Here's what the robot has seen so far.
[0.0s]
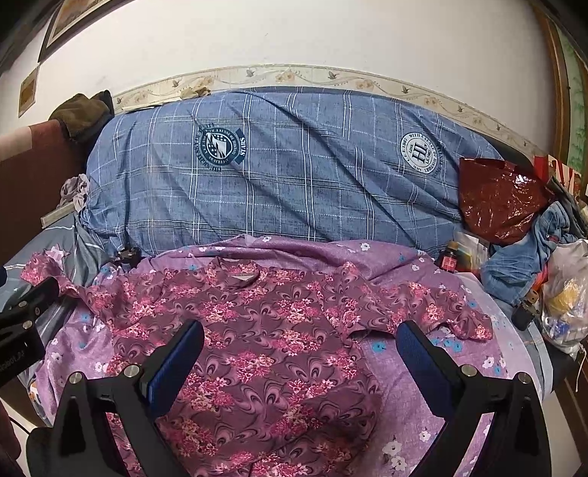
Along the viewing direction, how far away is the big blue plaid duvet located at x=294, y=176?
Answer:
It's about 0.590 meters away.
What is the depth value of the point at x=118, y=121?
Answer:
0.569 meters from the camera.
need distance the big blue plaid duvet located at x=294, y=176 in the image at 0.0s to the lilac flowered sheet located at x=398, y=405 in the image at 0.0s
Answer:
Straight line: 0.542 meters.
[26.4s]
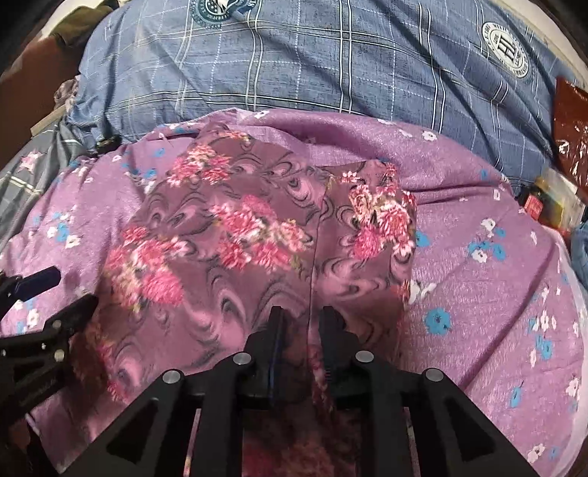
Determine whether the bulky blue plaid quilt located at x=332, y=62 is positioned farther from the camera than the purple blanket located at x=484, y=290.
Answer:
Yes.
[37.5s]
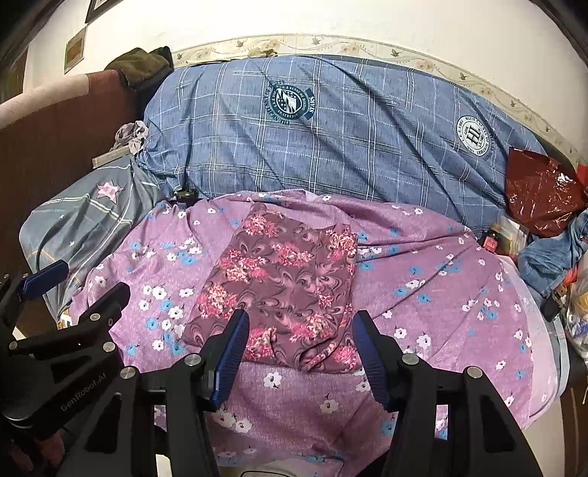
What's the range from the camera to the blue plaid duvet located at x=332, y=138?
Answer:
Depth: 0.569 meters.
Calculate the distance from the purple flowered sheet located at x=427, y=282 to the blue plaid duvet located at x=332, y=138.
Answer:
About 0.419 meters, straight-line.
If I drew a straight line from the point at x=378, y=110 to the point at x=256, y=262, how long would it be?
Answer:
Looks like 0.508 meters.
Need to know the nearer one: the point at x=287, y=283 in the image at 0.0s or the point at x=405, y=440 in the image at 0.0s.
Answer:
That would be the point at x=405, y=440 in the image at 0.0s.
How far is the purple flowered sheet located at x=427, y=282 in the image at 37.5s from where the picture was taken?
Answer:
The depth is 0.384 meters.
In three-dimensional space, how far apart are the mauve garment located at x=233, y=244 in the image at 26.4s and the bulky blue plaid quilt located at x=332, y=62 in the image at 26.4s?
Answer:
About 0.334 meters, straight-line.
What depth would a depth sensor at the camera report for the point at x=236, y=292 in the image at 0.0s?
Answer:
It's about 0.411 meters away.
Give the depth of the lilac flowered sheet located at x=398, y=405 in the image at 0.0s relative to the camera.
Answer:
I'd estimate 0.229 meters.
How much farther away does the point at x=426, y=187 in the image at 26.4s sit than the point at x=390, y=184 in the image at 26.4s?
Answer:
Estimated 0.059 meters.
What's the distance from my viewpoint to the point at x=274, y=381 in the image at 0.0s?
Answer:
The camera is 0.251 meters from the point at x=274, y=381 in the image at 0.0s.
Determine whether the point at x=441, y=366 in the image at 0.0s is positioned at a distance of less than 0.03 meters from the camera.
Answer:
No.
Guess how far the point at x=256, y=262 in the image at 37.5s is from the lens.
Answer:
Around 0.369 meters.
